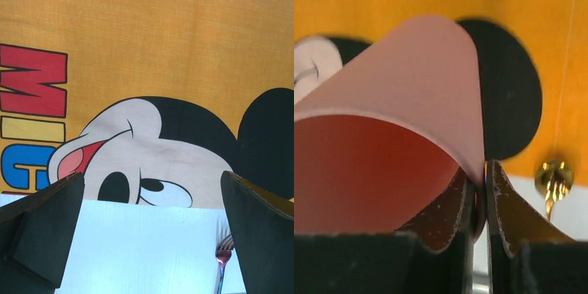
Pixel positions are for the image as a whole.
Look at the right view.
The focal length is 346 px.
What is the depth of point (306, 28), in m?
0.408
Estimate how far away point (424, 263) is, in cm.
3.6
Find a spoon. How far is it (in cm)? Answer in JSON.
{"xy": [554, 179], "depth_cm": 37.9}
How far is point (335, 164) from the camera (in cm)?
17.0
